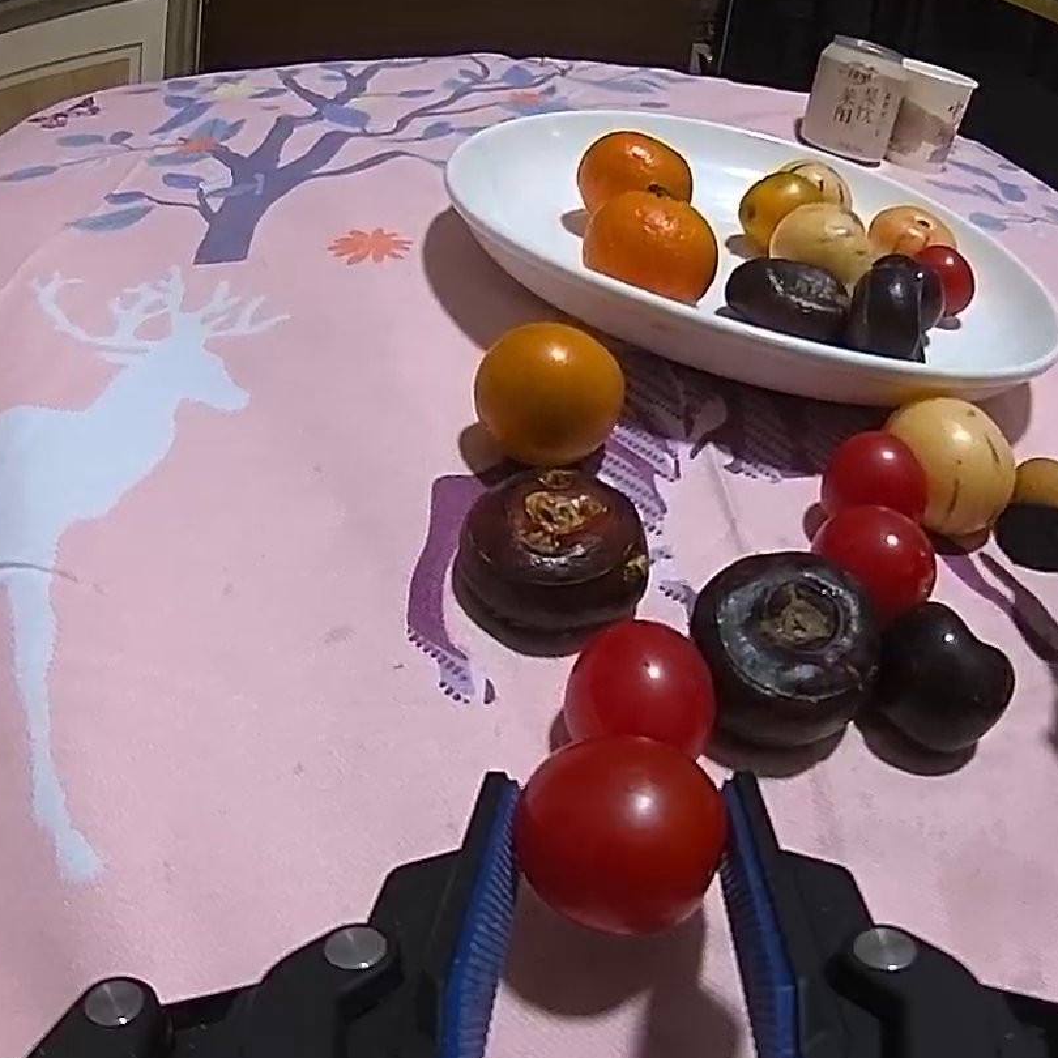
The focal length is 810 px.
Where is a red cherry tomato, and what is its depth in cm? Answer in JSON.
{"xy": [617, 822], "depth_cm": 10.4}
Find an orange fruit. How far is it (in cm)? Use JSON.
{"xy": [645, 238], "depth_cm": 23.7}
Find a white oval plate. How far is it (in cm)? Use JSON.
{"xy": [515, 173], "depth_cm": 31.1}
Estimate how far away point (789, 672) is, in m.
0.155
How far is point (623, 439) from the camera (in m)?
0.229
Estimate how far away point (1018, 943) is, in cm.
13.9
